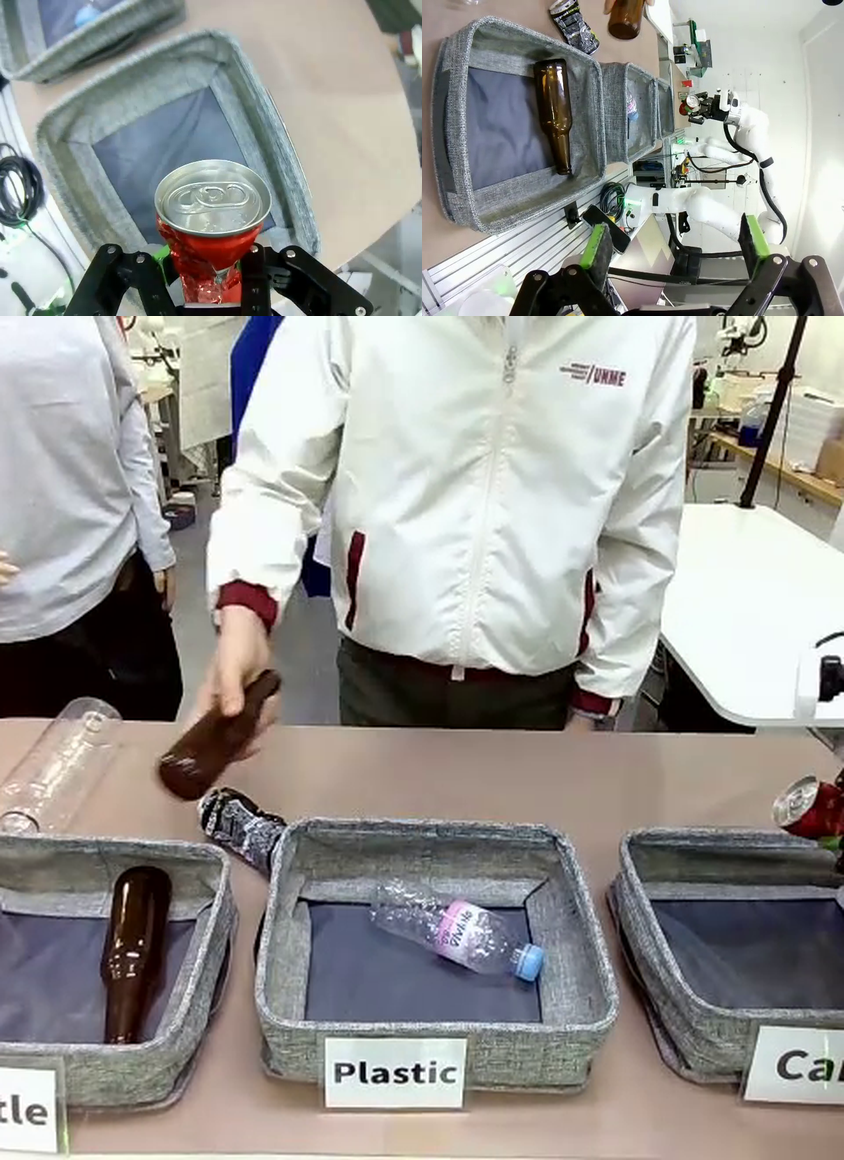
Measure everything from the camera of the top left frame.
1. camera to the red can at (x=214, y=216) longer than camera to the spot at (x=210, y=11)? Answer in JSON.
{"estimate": false}
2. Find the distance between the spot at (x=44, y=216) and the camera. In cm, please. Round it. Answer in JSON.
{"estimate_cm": 39}
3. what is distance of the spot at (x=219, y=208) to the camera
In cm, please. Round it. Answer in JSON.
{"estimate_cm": 11}
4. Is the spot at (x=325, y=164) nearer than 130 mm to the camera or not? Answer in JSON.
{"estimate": false}
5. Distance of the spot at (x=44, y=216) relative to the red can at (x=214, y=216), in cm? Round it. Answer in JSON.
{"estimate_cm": 45}
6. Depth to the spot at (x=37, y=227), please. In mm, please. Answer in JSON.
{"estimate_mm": 384}
